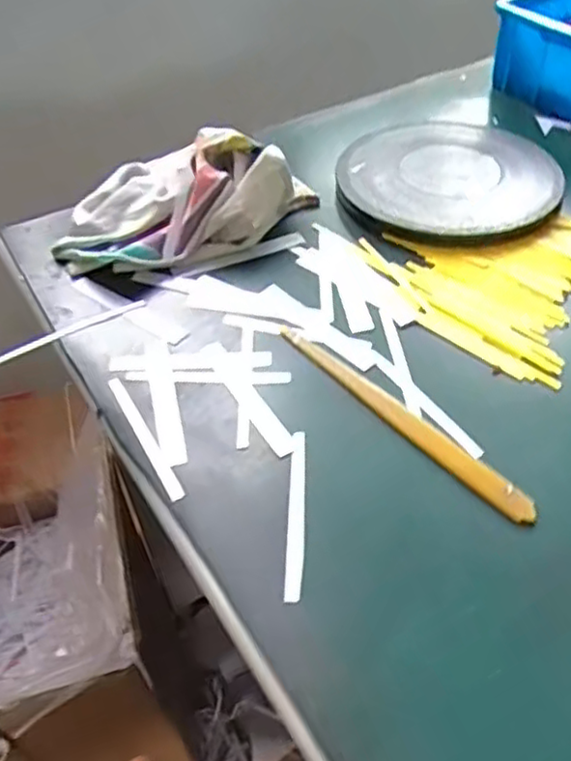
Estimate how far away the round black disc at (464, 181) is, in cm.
64.8
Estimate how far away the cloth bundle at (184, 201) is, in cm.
56.3
